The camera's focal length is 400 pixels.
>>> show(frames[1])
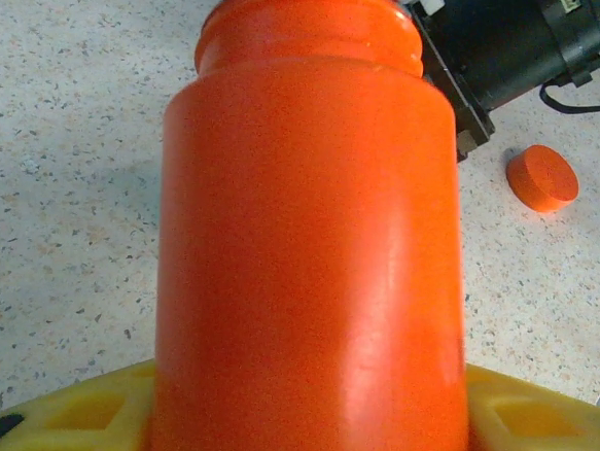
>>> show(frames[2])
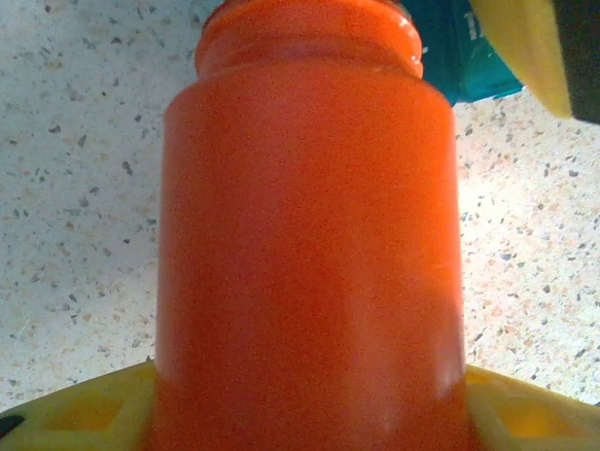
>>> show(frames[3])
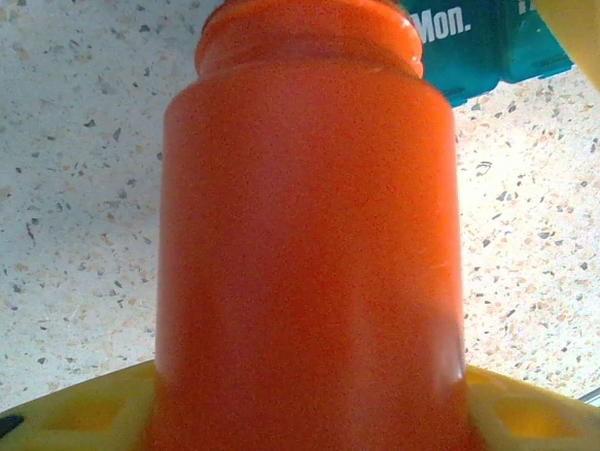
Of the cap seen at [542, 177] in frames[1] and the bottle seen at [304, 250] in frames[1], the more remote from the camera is the cap.
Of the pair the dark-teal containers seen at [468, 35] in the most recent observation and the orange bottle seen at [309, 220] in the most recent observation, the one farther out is the dark-teal containers.
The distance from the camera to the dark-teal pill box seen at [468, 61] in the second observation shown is four inches.
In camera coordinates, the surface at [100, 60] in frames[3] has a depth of four inches.
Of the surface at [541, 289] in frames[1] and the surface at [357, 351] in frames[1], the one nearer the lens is the surface at [357, 351] in frames[1].
